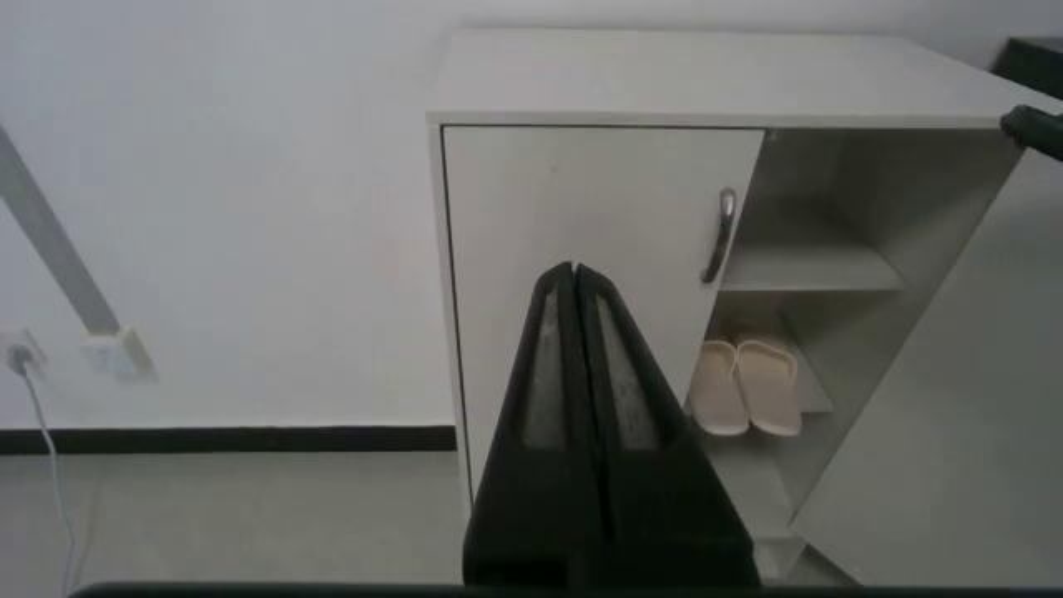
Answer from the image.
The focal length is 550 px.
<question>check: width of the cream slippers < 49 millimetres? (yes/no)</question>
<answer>no</answer>
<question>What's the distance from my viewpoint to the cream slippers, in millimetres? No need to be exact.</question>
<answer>679 millimetres</answer>
